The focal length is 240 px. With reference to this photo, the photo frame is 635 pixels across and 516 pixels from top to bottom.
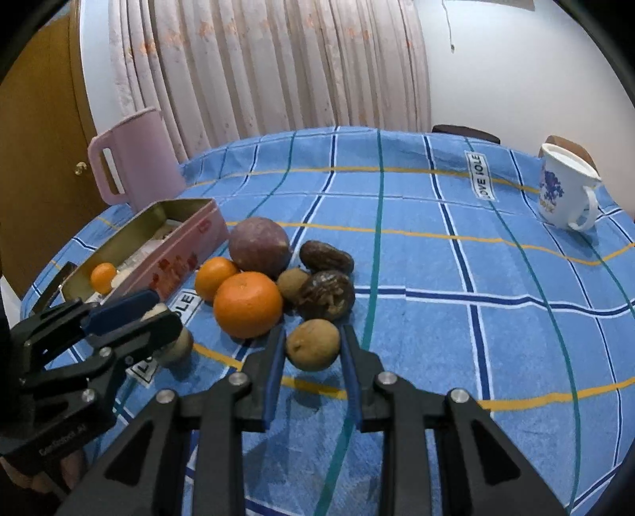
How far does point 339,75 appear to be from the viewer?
1139 mm

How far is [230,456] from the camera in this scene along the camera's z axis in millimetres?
46

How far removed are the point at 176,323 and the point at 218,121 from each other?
45.48 inches

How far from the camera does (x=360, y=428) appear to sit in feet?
0.22

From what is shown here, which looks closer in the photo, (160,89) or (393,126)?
(160,89)

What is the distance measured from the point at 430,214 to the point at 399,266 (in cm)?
9.8

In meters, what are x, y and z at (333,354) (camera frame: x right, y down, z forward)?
(0.011, 0.038, 0.107)

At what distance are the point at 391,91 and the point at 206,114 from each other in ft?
4.94

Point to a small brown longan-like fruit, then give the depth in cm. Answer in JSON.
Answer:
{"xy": [314, 345], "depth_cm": 10.6}

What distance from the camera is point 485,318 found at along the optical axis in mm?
132

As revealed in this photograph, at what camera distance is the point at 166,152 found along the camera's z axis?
0.40m

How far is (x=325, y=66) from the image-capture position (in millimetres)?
1049

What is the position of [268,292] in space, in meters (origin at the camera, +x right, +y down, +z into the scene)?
(-0.026, 0.013, 0.150)

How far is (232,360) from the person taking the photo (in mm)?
147

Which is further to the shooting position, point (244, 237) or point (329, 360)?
point (244, 237)

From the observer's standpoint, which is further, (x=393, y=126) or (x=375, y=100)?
(x=393, y=126)

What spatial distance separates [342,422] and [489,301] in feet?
0.43

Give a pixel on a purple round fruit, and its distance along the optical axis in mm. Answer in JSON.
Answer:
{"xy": [259, 245], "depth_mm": 176}

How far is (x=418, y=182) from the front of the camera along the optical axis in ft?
0.97
